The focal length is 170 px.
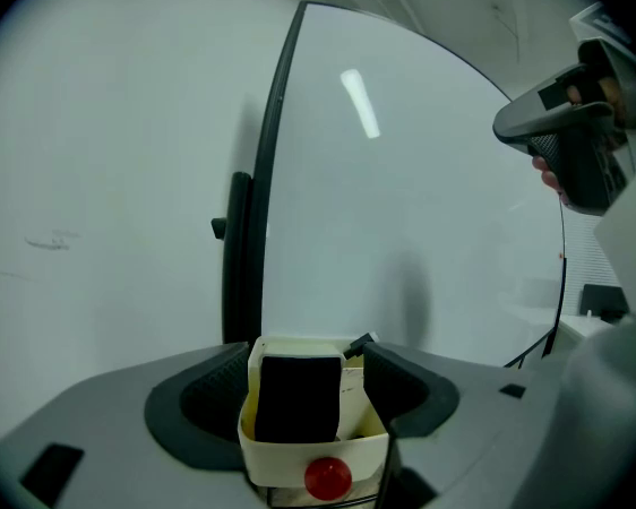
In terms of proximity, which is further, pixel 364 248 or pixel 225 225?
pixel 364 248

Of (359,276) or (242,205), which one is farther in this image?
(359,276)

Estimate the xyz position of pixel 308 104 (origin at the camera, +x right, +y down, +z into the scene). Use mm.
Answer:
(-9, -188, 175)

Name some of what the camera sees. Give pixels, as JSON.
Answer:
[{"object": "cream holder box", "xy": [334, 443]}, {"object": "black eraser", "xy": [297, 394]}]

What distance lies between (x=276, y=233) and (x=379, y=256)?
0.380ft

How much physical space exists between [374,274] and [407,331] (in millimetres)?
94

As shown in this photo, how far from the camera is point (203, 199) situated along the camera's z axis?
0.18 m

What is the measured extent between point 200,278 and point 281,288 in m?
0.10

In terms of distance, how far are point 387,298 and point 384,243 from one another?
0.06m

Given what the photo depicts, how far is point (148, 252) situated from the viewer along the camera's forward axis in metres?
0.16

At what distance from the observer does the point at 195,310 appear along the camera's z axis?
0.551 feet

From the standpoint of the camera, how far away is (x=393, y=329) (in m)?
0.19

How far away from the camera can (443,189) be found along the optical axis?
20.7 centimetres

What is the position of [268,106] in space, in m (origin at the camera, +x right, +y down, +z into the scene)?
(-0.056, -0.179, 0.165)

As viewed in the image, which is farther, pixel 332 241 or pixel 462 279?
pixel 462 279

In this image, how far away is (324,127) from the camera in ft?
0.59

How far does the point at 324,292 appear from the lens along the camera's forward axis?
0.18 m

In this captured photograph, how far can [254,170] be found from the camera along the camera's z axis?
16.5 cm
